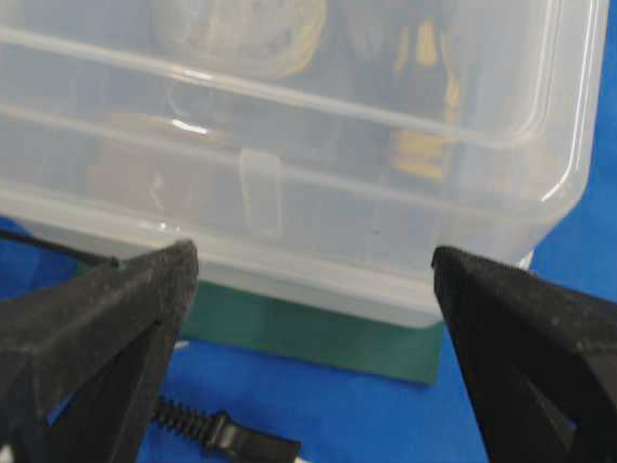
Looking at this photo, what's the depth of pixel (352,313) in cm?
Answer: Estimated at 26.8 cm.
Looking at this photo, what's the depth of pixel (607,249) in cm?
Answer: Estimated at 29.1 cm.
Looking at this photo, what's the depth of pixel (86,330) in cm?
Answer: Estimated at 10.5 cm.
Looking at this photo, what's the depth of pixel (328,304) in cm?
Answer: Estimated at 26.3 cm.
